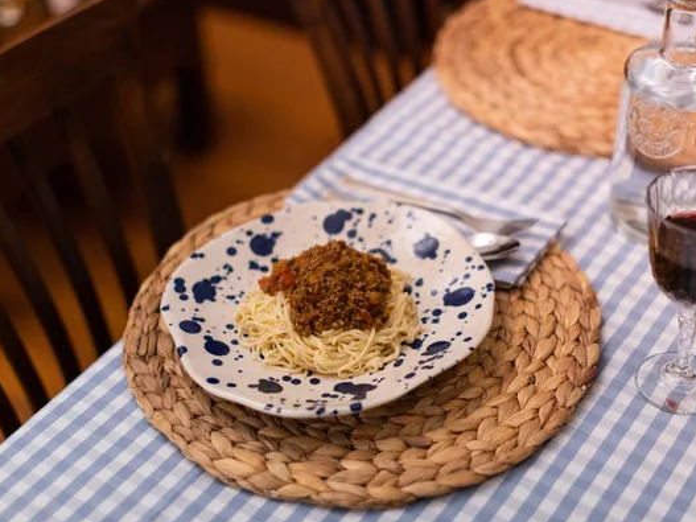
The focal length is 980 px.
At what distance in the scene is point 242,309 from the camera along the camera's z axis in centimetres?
103

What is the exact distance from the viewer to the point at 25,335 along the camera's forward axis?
223 centimetres

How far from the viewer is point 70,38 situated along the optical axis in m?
1.23

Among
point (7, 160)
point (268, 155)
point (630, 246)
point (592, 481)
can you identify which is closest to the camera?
point (592, 481)

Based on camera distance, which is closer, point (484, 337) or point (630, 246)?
point (484, 337)

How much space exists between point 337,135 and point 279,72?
45cm

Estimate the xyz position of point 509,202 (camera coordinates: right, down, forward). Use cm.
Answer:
(20, -7, 119)

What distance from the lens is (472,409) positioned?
3.05 ft

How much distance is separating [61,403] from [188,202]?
1720mm

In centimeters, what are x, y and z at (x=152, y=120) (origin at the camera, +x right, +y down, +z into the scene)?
(-28, -20, 140)

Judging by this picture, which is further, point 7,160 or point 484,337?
point 7,160

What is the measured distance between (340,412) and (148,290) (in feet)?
1.08

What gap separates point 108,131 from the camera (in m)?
2.54

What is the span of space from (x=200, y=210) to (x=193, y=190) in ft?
0.35

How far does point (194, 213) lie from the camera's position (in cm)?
261

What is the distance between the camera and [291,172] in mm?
2741

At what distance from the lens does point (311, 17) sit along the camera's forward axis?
163 cm

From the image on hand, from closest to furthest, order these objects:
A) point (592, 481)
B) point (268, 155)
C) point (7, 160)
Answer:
1. point (592, 481)
2. point (7, 160)
3. point (268, 155)

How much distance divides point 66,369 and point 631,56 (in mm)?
816

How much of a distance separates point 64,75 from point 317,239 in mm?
401

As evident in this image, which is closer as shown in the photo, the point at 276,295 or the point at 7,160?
the point at 276,295

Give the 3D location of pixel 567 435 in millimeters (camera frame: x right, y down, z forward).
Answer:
(207, 165, 919)

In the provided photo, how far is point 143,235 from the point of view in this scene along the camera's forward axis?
257 centimetres
